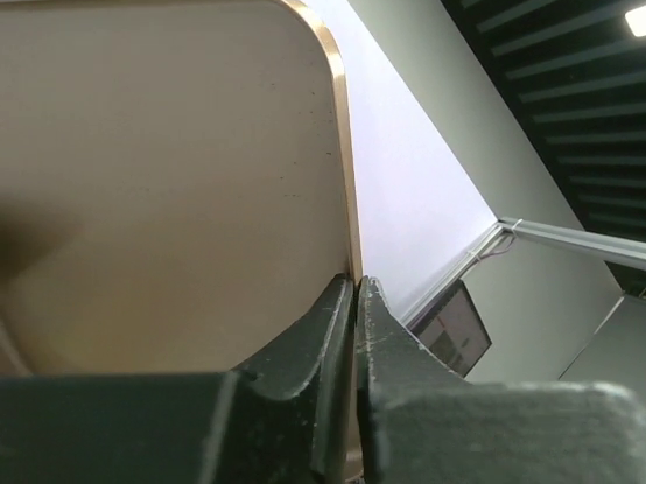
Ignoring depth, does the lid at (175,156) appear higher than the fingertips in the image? Yes.
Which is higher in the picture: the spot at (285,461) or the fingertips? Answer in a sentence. In the picture, the fingertips appear higher than the spot at (285,461).
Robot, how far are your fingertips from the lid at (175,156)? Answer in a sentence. The lid at (175,156) is 7 cm away.
